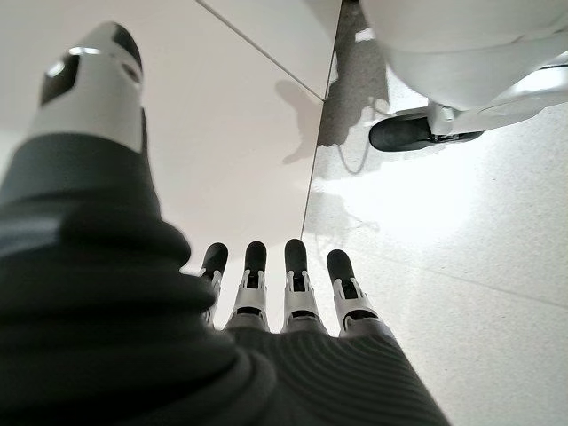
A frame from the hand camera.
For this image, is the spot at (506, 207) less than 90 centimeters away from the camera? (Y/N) Y.
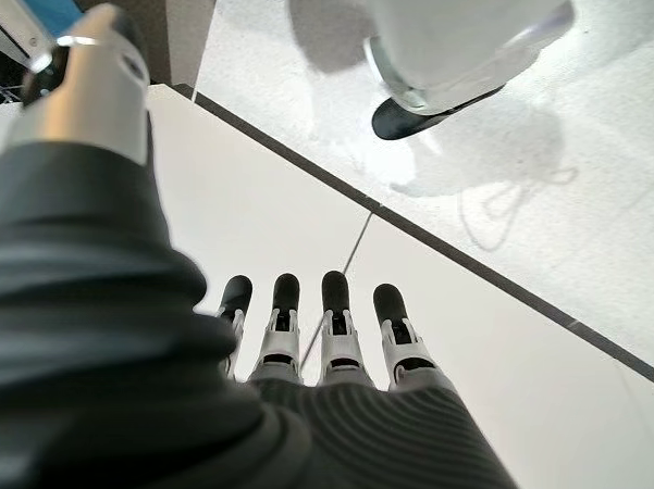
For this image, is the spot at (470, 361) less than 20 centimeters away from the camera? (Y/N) N.
